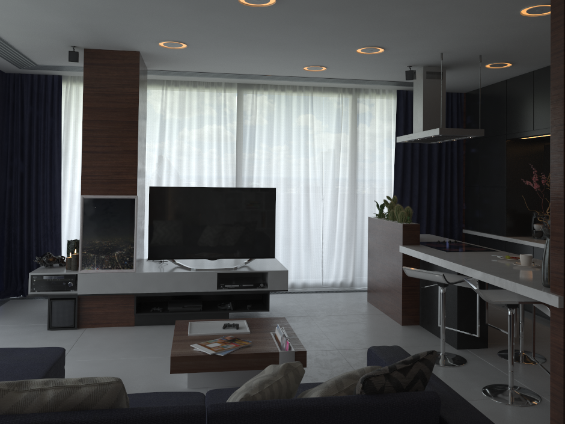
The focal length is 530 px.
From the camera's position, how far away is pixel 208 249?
17.2ft

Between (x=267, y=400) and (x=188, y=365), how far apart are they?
1.40 m

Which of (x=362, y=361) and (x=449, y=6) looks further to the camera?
(x=362, y=361)

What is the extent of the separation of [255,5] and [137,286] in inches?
109

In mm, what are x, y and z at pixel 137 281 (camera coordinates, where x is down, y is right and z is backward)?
(633, -1328, -4937)

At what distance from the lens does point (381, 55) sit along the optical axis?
4.89m

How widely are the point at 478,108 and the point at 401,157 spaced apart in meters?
1.12

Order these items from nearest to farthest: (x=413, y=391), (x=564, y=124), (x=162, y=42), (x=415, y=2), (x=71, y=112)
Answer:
1. (x=413, y=391)
2. (x=564, y=124)
3. (x=415, y=2)
4. (x=162, y=42)
5. (x=71, y=112)

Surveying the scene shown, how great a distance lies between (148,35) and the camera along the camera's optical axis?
4.33 metres

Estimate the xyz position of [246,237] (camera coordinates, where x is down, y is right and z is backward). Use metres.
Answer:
(0.25, -0.35, -5.28)

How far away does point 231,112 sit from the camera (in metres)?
6.51

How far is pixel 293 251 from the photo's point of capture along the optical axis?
6.75m

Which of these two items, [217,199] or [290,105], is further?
[290,105]

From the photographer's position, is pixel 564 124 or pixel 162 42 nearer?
pixel 564 124

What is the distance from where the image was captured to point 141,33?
4.26 metres

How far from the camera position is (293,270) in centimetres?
676

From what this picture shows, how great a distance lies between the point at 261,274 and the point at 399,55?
259 cm

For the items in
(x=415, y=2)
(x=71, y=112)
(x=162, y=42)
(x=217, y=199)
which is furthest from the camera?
(x=71, y=112)

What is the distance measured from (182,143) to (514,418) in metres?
4.61

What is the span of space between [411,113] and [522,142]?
4.63 feet

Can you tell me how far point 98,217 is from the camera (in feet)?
16.0

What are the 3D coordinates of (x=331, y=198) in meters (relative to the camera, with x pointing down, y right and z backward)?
(-0.17, 0.63, -6.79)

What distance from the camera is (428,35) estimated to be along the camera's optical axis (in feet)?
13.8
